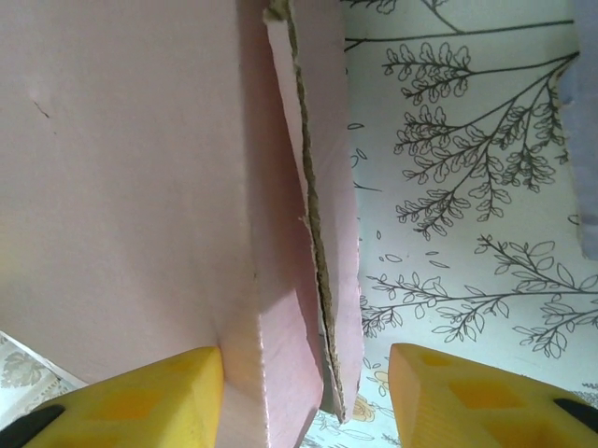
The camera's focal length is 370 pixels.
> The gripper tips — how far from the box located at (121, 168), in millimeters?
68
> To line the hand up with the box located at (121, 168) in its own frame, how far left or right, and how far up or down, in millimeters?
46 left / 46 up
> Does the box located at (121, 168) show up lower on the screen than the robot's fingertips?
no
